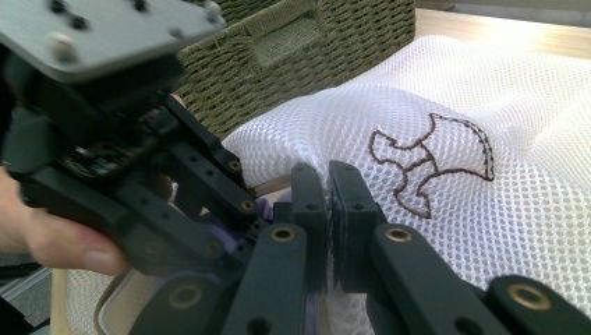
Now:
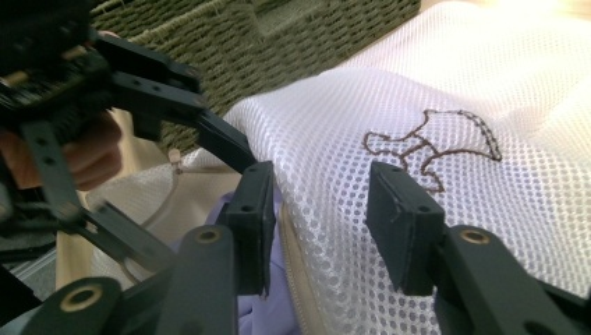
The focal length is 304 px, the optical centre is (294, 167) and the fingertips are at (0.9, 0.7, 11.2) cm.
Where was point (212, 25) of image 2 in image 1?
[212, 57]
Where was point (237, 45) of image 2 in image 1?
[237, 75]
